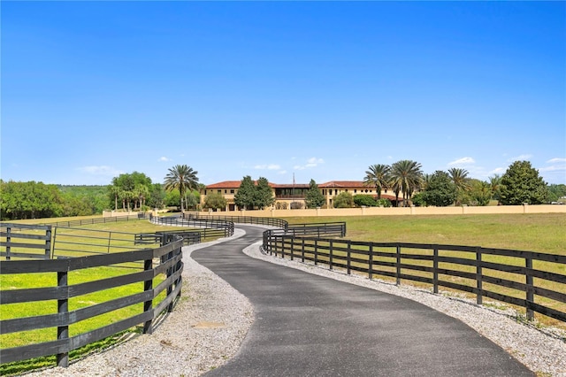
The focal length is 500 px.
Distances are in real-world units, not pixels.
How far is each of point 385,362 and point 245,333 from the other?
2.89 m

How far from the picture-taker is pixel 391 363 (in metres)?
7.19

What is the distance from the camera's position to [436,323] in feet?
32.6

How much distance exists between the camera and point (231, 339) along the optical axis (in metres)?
8.63

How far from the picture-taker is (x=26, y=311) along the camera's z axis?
11.4 meters

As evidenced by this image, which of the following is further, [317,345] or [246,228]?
[246,228]

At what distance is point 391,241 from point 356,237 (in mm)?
6012

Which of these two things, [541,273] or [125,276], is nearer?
[125,276]

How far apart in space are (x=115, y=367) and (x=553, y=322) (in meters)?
9.58

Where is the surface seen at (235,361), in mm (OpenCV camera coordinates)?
(-691, 2527, 7305)

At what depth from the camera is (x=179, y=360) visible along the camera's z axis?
7.32m

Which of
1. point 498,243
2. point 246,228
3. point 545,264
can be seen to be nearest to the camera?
point 545,264

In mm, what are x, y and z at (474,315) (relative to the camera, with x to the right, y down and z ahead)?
(4148, 2749, 10828)

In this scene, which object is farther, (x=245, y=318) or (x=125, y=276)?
(x=245, y=318)

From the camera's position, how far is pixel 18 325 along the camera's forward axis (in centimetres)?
589

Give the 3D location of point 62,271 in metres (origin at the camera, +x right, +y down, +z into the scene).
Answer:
(-2.85, 1.07, 6.45)

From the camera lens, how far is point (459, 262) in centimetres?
1302

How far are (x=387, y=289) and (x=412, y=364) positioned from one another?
26.3ft

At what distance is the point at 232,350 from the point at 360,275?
485 inches

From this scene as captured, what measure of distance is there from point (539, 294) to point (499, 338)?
1.74 meters

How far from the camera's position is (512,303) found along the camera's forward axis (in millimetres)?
10852

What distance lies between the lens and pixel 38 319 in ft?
20.0

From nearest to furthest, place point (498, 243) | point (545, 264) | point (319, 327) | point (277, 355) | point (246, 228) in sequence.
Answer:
point (277, 355) → point (319, 327) → point (545, 264) → point (498, 243) → point (246, 228)
